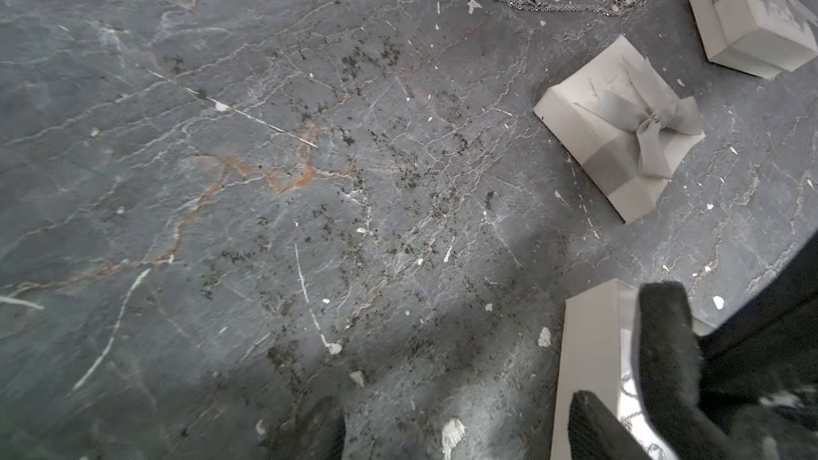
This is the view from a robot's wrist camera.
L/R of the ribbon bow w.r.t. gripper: Right
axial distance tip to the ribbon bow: 111mm
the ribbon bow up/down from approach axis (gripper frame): Up: 45mm
